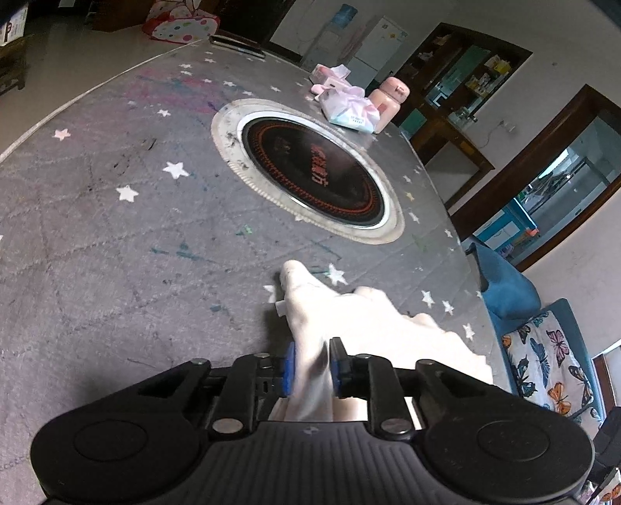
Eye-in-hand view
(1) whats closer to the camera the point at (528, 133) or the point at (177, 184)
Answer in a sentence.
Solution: Of the two, the point at (528, 133) and the point at (177, 184), the one nearest the camera is the point at (177, 184).
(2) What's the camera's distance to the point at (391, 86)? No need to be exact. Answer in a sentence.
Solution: Judging by eye, the point at (391, 86) is 22 inches from the camera.
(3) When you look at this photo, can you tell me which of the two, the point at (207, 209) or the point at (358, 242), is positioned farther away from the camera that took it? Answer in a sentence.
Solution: Given the point at (207, 209) and the point at (358, 242), the farther one from the lens is the point at (358, 242).
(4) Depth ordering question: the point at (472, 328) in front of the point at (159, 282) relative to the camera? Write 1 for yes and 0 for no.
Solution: 0
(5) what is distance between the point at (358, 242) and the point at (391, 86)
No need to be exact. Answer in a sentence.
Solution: Taking depth into account, the point at (358, 242) and the point at (391, 86) are 19 inches apart.
